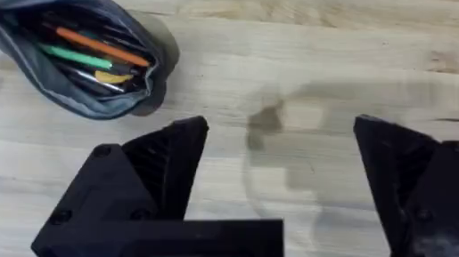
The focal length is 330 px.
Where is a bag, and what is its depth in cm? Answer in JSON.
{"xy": [13, 5], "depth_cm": 33.3}
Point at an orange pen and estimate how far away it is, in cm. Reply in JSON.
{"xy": [67, 34], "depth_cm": 38.4}
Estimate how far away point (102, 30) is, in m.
0.393
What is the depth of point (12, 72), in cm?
42.5
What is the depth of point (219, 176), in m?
0.413
